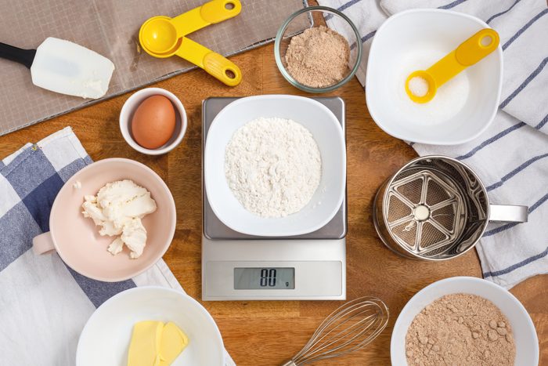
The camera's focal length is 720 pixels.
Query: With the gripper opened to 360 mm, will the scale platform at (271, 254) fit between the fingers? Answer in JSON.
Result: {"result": true}
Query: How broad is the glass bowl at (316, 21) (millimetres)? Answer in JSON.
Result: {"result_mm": 90}
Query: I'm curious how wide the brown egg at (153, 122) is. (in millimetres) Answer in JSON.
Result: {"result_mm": 44}
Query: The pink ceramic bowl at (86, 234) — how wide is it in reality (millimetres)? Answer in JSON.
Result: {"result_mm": 117}
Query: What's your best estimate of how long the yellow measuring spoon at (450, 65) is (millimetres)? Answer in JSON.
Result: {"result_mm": 111}
